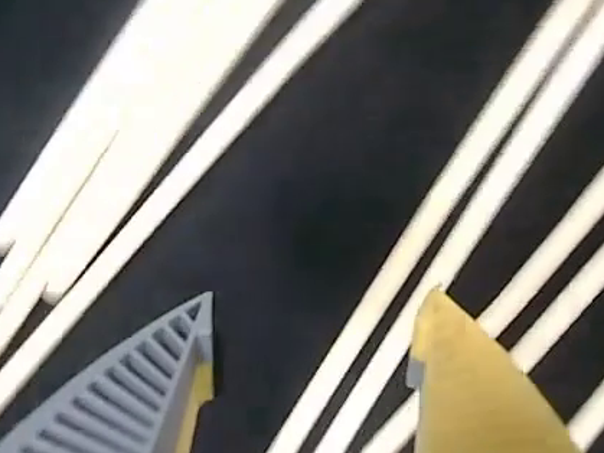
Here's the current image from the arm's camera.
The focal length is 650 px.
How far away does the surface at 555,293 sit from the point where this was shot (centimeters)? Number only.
14.7
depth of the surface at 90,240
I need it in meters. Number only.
0.151
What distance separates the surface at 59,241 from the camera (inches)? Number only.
5.9
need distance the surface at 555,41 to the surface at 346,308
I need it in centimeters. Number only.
7.1
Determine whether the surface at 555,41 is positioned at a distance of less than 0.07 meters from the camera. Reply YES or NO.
NO
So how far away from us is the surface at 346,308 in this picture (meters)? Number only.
0.150
